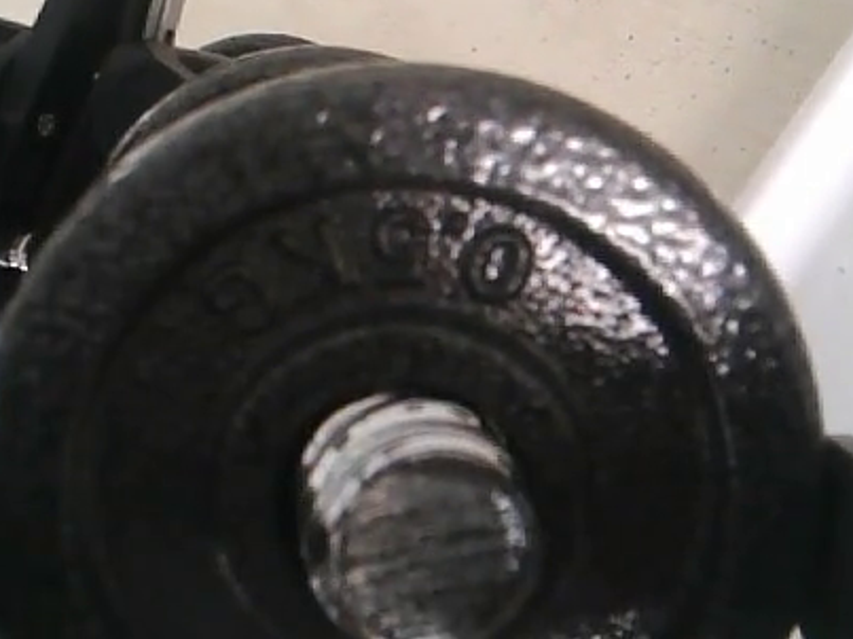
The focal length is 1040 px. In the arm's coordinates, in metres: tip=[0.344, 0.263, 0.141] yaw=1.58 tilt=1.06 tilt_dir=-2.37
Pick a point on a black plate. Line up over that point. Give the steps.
Black plate: at (612, 303)
Spot straight below the gripper: (410, 531)
Error right in the image ≈ 0.032 m
Error up in the image ≈ 0.021 m
Image right, in the arm's axes = (cos(yaw), sin(yaw)) = (cos(1.58), sin(1.58)) = (-0.009, 1.000)
Image up, in the arm's axes = (-sin(yaw), cos(yaw)) = (-1.000, -0.009)
Move = error right * image right + error up * image up = 0.032 * (-0.009, 1.000) + 0.021 * (-1.000, -0.009) = (-0.021, 0.032) m
Goal = tip + move = (0.344, 0.263) + (-0.021, 0.032) = (0.323, 0.295) m
Length of the move = sqrt((-0.021)^2 + 0.032^2) = 0.038 m
Lined up already (within 0.02 m)? 0.038 >= 0.02, so no
